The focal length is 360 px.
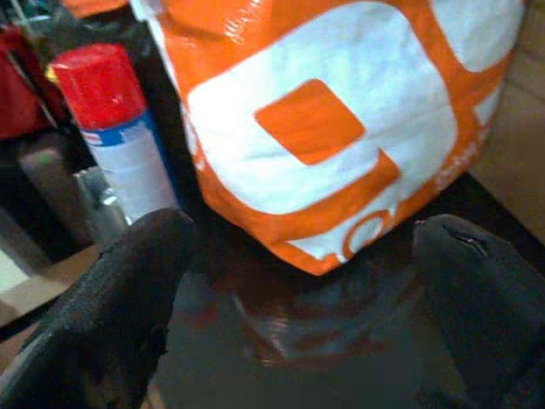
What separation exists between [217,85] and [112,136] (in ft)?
0.406

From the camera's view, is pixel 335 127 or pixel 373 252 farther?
pixel 373 252

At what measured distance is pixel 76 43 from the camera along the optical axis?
0.360 meters

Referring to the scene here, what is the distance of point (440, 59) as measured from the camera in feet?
0.858

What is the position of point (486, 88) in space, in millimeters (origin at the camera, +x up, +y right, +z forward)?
(103, 191, 315)

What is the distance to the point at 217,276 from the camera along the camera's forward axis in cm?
36.3

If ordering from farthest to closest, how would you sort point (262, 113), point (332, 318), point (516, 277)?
point (332, 318) > point (262, 113) > point (516, 277)

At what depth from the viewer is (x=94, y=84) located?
0.918 ft

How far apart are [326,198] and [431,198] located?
17.9 cm

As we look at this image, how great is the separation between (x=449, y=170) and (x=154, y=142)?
29.0 centimetres

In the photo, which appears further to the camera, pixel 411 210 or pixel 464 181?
pixel 464 181

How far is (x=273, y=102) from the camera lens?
235 mm

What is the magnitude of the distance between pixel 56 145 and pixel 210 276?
0.665 m

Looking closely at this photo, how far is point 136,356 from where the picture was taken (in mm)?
69

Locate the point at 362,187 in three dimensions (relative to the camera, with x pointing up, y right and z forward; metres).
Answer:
(0.014, 0.074, 0.296)

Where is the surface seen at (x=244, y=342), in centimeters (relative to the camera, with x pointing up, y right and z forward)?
(-12.0, -2.5, 31.1)

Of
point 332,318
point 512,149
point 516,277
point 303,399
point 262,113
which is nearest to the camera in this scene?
point 516,277

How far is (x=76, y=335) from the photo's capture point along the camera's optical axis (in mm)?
57

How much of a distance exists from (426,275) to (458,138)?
0.945ft

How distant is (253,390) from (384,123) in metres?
0.231

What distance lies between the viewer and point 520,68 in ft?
1.065

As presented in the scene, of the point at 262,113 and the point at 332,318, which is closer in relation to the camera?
the point at 262,113

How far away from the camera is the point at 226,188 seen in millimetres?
298
